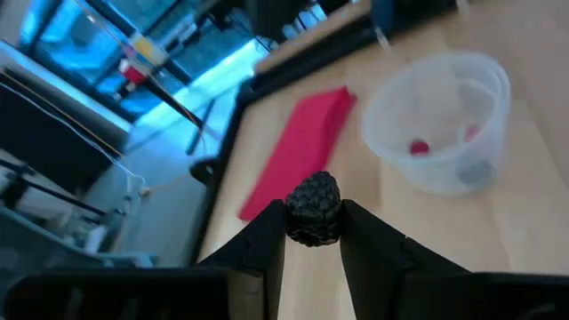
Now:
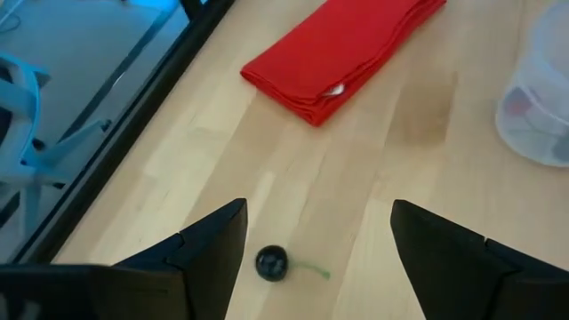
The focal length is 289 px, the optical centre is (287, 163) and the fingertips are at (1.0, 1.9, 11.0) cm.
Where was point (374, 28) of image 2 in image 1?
[309, 142]
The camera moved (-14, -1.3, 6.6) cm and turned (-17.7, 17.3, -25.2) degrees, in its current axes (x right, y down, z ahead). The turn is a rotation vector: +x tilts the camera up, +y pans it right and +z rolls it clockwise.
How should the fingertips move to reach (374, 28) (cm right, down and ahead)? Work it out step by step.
Match in image 1: (309, 142)
Lens distortion: small
Without the rotation = (309, 142) rotated by (17.7, -17.3, 25.2) degrees = (250, 41)
Shift in x = 250 - 374 = -124 px
Pixels from centre = 250 - 287 = -37 px
Depth = (focal length · move right - pixels from centre · move ahead) / shift = (289 · (-14) - (-37) · 6.6) / (-124) = (-4046 - (-244.2)) / (-124) = -3801.8 / (-124) = 30.7 cm
Right of the camera ≈ 9.4 cm
Down from the camera ≈ -14.5 cm
Offset = (right, down, depth) - fingertips = (9.4, -14.5, 30.7) - (1.0, 1.9, 11.0) = (8.4, -16.4, 19.7) cm
Would closing now pinch that exact spot? no
